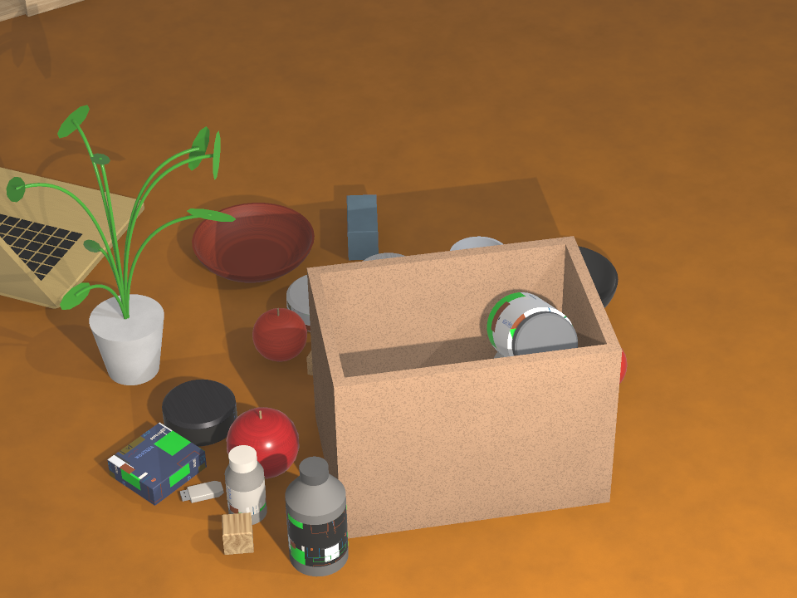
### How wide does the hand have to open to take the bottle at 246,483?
About 0.04 meters.

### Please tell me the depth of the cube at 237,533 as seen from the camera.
About 1.94 meters.

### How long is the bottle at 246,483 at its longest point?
About 0.07 meters.

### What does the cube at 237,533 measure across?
About 0.03 meters.

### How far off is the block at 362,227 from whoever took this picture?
About 2.34 meters.

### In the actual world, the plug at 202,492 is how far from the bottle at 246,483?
About 0.09 meters.

